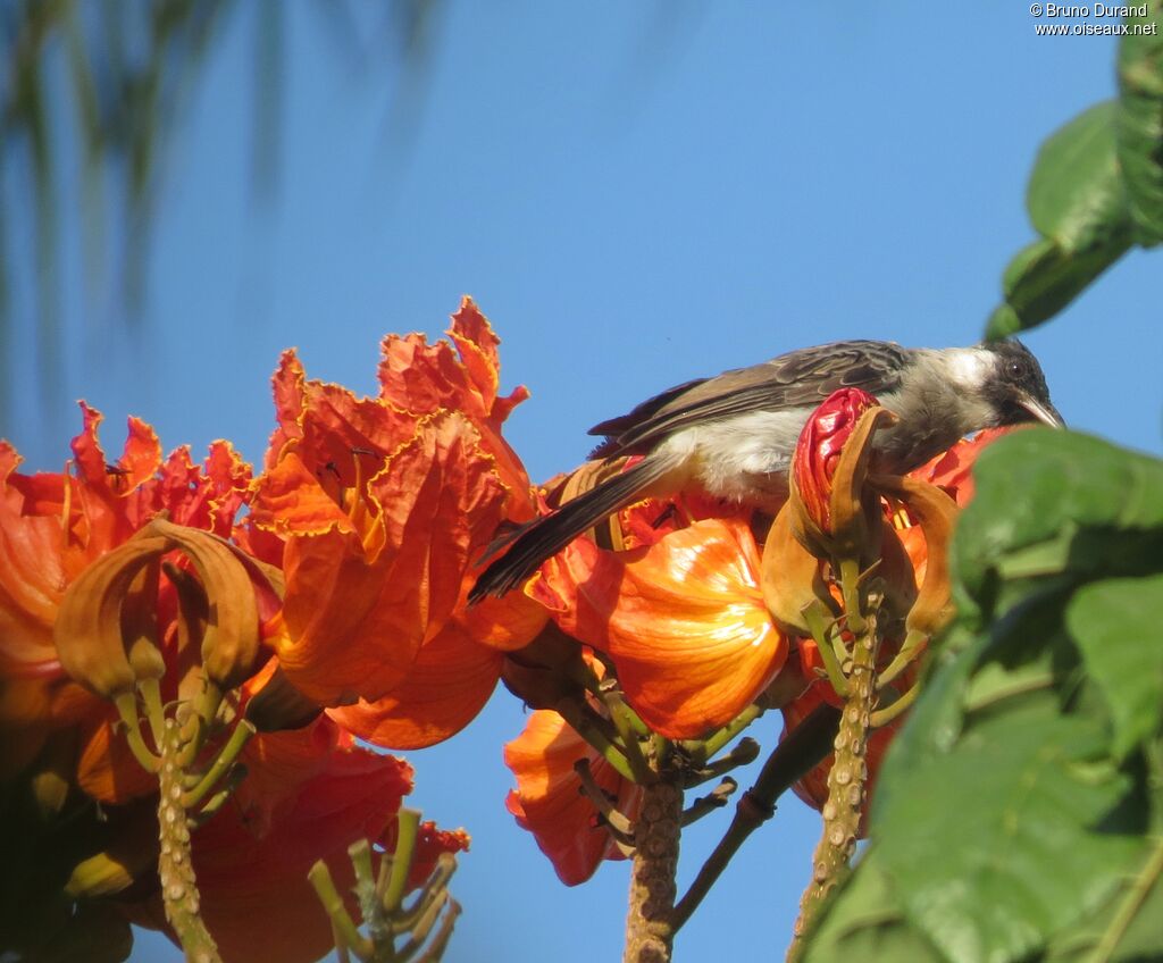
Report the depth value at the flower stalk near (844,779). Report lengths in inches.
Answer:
In camera coordinates, the flower stalk near (844,779) has a depth of 24.6 in.
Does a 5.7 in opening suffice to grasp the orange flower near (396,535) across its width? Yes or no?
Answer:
yes
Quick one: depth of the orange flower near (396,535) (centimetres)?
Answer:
From where the picture was taken, the orange flower near (396,535) is about 69.8 cm away.
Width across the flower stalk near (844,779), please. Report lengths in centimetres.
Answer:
The breadth of the flower stalk near (844,779) is about 0.9 cm.
